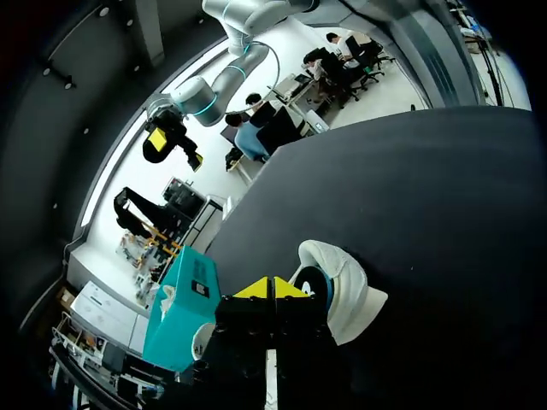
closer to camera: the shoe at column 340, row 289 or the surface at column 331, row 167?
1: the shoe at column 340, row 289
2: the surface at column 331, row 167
1
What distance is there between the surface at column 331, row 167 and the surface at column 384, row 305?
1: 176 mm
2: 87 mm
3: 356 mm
3
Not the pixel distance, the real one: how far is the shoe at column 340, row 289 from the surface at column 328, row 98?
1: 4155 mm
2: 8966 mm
1
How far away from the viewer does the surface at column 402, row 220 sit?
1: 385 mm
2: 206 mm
2
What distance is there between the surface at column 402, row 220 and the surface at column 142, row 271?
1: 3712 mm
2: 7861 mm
1
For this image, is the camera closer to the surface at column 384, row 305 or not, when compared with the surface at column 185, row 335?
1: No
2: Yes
2
